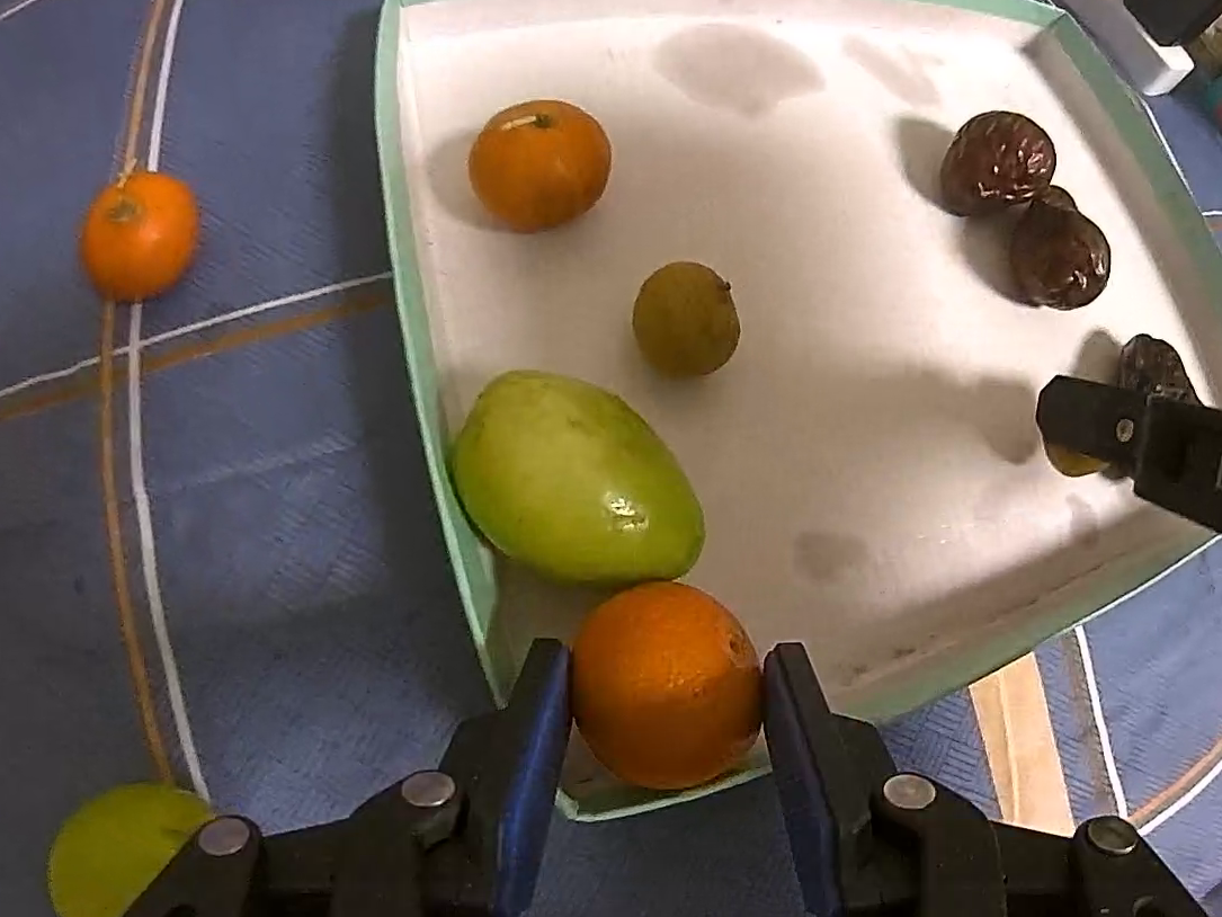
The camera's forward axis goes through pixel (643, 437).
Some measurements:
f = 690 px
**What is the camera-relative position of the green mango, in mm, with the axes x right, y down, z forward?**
(-14, 1, 121)

